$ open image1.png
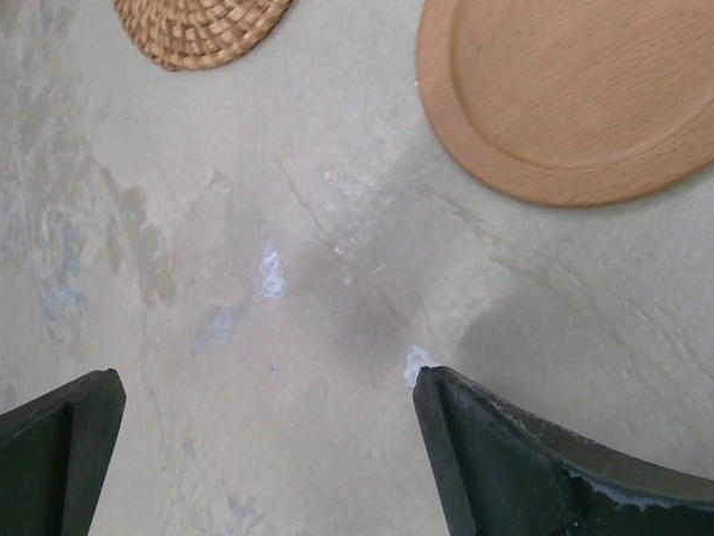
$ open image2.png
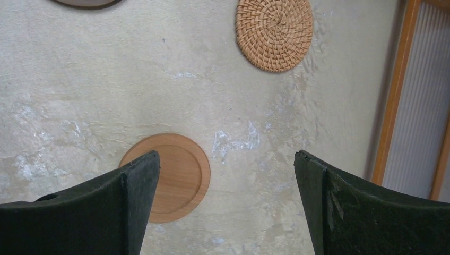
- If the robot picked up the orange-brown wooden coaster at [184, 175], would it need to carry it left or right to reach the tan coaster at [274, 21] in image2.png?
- Right.
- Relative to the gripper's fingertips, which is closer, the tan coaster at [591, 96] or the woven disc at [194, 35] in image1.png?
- The tan coaster.
